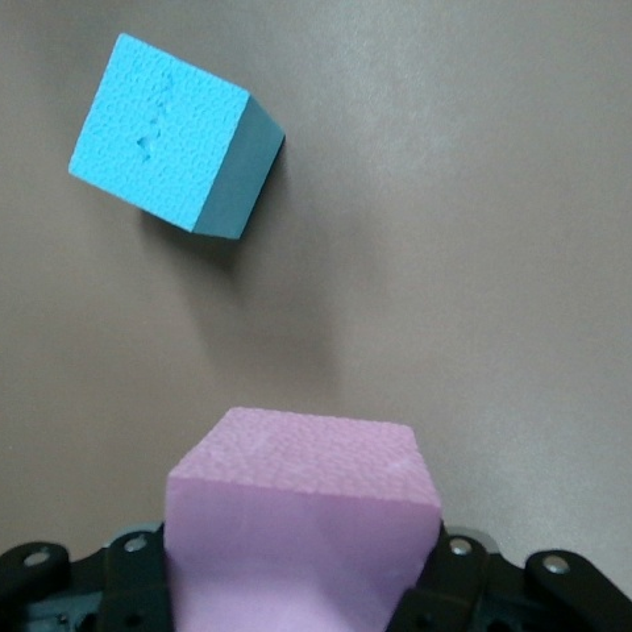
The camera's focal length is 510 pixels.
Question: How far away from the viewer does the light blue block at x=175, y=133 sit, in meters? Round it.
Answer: ~0.20 meters

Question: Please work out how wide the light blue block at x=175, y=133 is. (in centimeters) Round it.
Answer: ~8 centimeters

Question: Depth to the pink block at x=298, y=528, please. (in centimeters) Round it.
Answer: ~11 centimeters

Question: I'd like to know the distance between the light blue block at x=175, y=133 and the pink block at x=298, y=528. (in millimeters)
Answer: ~161 millimeters

